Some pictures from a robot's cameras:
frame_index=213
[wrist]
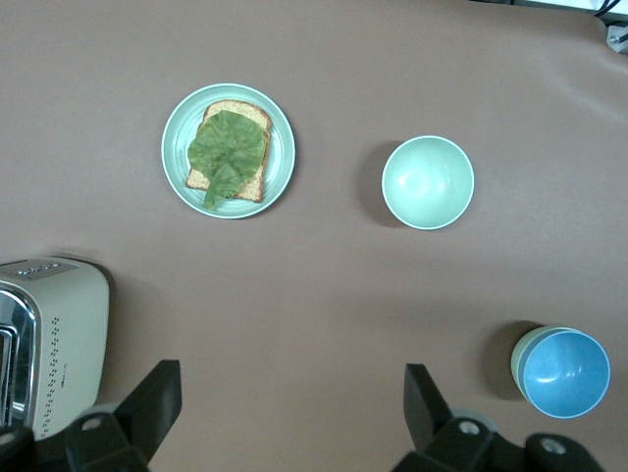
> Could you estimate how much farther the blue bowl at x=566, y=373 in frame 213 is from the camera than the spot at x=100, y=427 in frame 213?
about 50.0 cm
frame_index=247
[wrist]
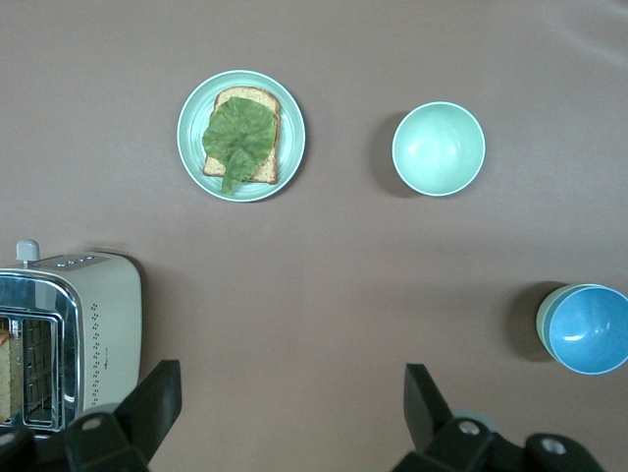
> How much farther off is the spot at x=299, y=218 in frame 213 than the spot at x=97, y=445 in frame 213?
about 50.9 cm
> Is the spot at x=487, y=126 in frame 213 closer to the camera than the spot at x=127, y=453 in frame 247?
no
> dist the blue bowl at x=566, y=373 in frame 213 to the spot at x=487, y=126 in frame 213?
about 41.4 cm
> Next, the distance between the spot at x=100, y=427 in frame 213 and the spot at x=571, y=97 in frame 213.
about 73.2 cm
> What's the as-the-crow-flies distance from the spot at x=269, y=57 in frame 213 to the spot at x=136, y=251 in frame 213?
about 36.8 cm
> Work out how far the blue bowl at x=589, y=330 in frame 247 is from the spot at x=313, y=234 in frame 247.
about 46.7 cm
